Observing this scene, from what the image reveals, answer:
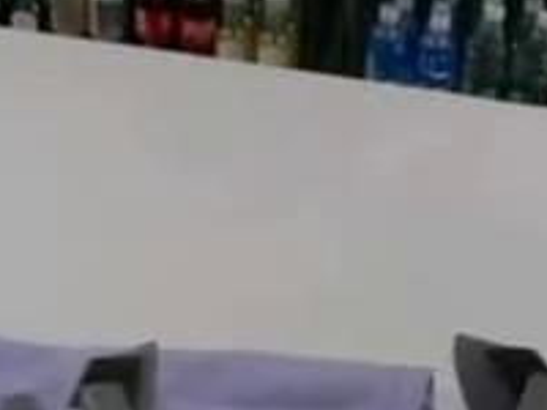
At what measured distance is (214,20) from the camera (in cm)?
152.1

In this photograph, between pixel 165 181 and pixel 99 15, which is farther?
pixel 99 15

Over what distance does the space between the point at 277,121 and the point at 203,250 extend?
0.488ft

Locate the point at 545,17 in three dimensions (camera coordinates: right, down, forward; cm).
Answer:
(42.9, -29.4, 141.0)

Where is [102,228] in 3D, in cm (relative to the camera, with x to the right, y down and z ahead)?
(-8.9, 1.2, 48.1)

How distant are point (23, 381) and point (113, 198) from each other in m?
0.148

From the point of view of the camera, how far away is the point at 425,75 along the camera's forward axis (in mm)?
1465

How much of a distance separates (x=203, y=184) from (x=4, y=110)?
0.153 metres

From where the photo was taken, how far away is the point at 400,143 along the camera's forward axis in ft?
1.876

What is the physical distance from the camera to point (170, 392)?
14.88 inches

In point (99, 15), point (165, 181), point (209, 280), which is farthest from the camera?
point (99, 15)

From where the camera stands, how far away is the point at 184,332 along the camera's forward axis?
41.2cm

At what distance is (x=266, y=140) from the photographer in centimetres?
56.7

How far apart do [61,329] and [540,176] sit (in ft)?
0.984

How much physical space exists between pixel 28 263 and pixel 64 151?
0.111 meters

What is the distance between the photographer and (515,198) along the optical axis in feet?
1.715

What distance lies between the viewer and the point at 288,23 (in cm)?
149.3

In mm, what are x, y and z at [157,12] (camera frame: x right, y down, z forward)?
(-189, -317, 1519)

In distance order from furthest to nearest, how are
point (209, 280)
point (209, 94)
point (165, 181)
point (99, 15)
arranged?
point (99, 15) → point (209, 94) → point (165, 181) → point (209, 280)

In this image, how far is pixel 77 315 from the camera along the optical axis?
1.375 feet

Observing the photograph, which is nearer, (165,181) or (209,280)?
(209,280)

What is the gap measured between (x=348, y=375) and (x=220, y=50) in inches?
47.23
